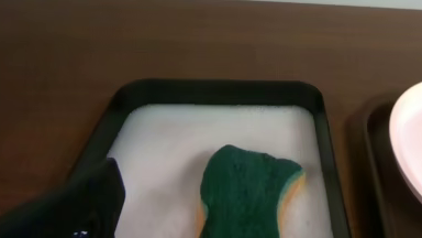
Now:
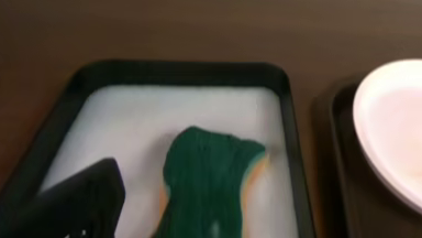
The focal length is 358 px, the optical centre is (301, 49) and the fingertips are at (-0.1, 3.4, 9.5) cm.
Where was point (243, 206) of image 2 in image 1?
[280, 227]
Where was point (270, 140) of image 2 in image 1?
[306, 160]
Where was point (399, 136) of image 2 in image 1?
out of view
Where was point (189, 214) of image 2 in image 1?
[226, 234]
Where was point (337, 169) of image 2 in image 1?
[375, 190]
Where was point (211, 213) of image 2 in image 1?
[248, 233]
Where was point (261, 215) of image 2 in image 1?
[298, 237]
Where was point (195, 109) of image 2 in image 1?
[230, 128]
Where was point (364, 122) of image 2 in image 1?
[401, 142]
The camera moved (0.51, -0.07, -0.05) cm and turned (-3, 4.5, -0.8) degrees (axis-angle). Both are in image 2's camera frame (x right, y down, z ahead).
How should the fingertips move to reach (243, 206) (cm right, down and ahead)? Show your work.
In image 1: (280, 227)
Lens distortion: small
Corrected for the turn = (280, 227) rotated by (3, -4.5, 0.8) degrees = (250, 205)
Parallax in x = 250 - 243 = 7 px, too small to triangulate
Depth ~ 23.8 cm
Right of the camera = (x - centre x) * depth / focal length = (243 - 301) * 23.8 / 358 = -3.9 cm
Down from the camera = (y - centre y) * depth / focal length = (206 - 49) * 23.8 / 358 = 10.4 cm
From the fingertips = (right, down, depth) - fingertips = (-3.9, 10.4, 23.8) - (-0.1, 3.4, 9.5) = (-3.8, 7.0, 14.3) cm
Between the fingers? no
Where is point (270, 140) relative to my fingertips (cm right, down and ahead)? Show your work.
In image 1: (306, 160)
Lens distortion: small
Corrected for the turn = (306, 160) rotated by (3, -4.5, 0.8) degrees = (277, 140)
Parallax in x = 277 - 270 = 7 px, too small to triangulate
Depth ~ 30.9 cm
Right of the camera = (x - centre x) * depth / focal length = (270 - 301) * 30.9 / 358 = -2.7 cm
Down from the camera = (y - centre y) * depth / focal length = (140 - 49) * 30.9 / 358 = 7.9 cm
From the fingertips = (right, down, depth) - fingertips = (-2.7, 7.9, 30.9) - (-0.1, 3.4, 9.5) = (-2.6, 4.5, 21.4) cm
Between the fingers? no
